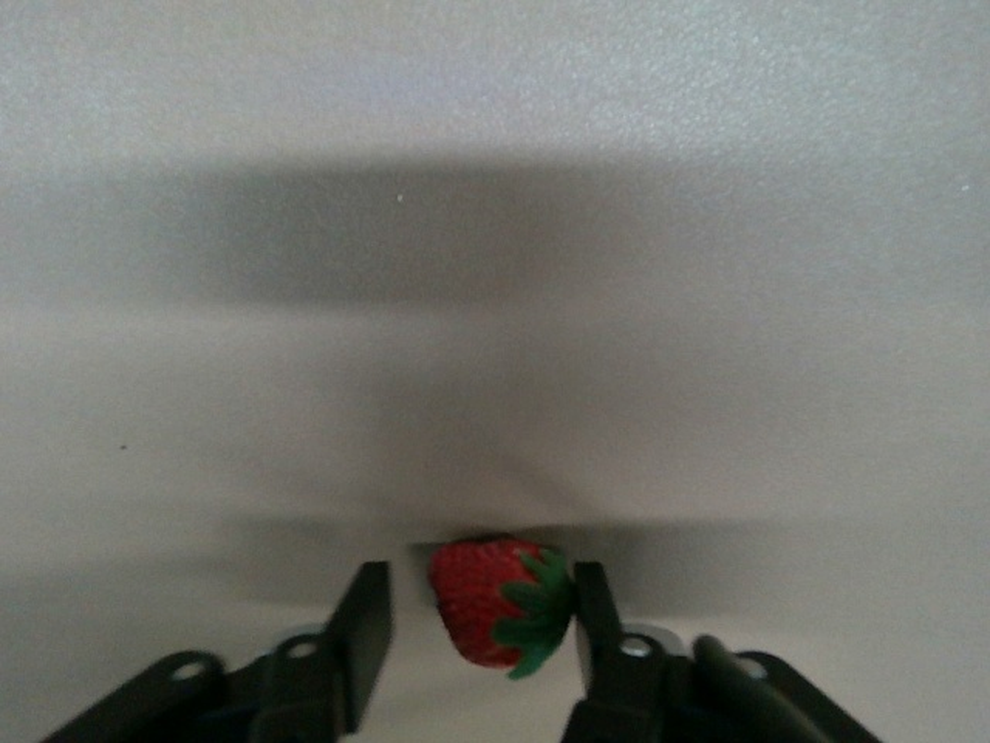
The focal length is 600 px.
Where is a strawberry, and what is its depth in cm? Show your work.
Location: (503, 588)
Edge pixels: (488, 538), (526, 676)
Size in pixels = sqrt((526 - 488)^2 + (676 - 538)^2) = 143 px
Physical size: about 3.4 cm
Depth = focal length * physical size / size in pixels = 600 * 3.4 / 143 = 14.3 cm
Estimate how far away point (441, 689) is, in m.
0.176
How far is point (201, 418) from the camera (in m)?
0.150
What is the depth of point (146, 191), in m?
0.130
